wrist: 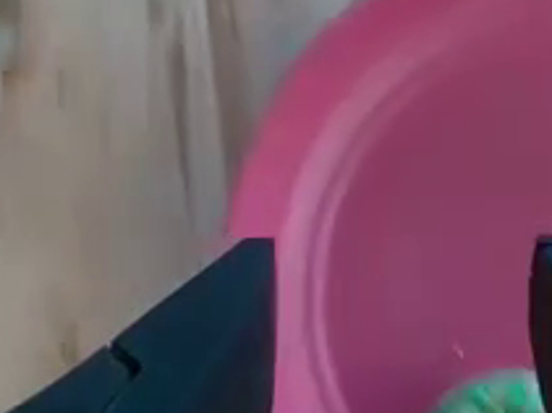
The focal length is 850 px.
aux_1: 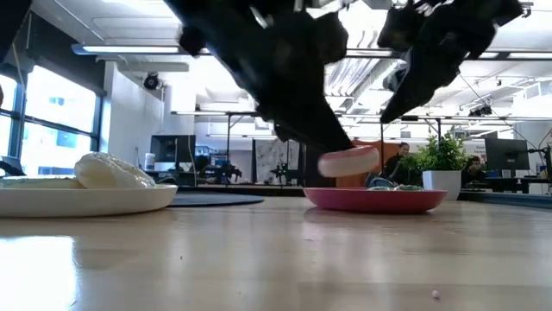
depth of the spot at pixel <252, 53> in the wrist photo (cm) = 24.5
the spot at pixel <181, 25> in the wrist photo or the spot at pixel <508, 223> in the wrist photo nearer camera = spot at pixel <508, 223> in the wrist photo
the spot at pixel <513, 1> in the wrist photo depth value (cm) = 22.6
